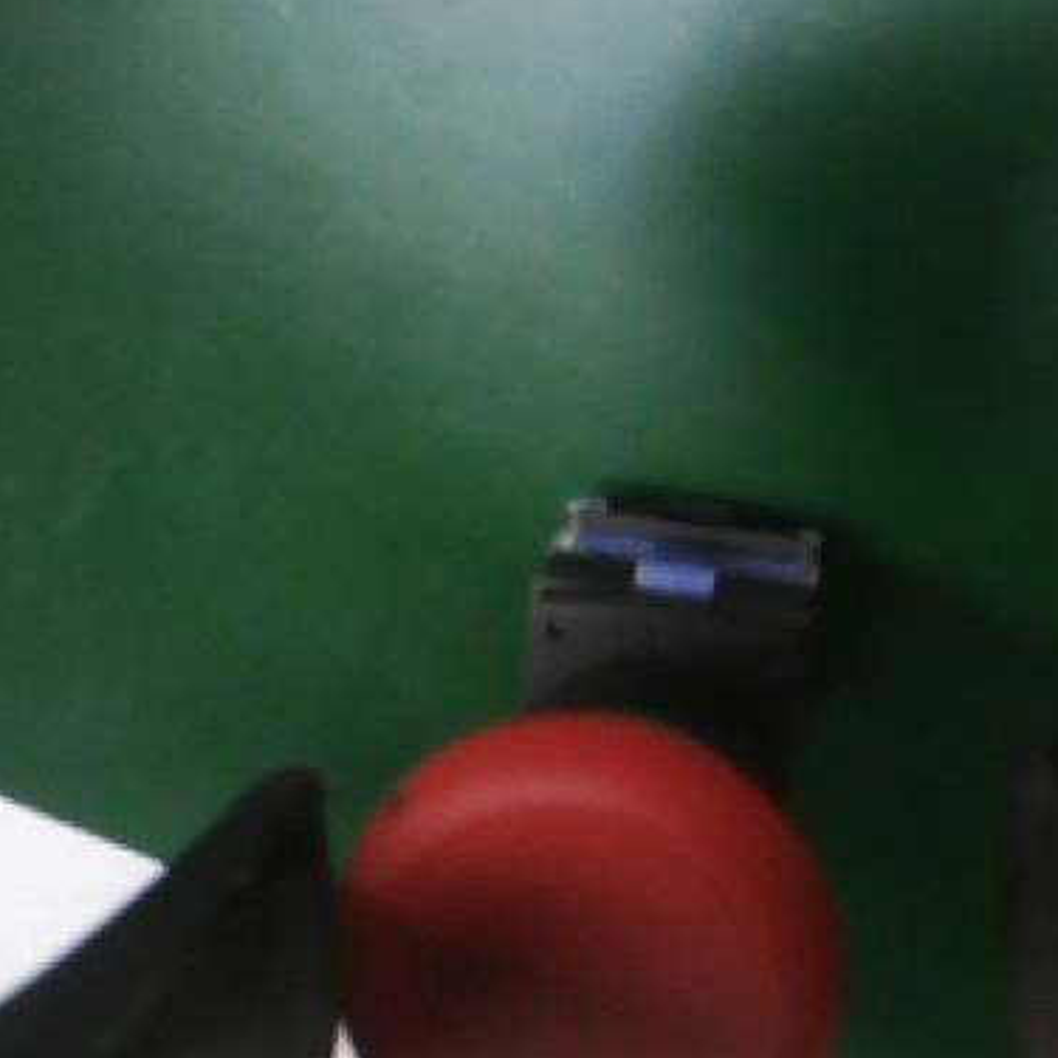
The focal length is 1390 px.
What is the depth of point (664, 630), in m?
0.133
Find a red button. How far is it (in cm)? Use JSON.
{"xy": [591, 955], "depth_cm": 10.5}
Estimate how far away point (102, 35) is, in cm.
16.6
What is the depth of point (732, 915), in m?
0.102
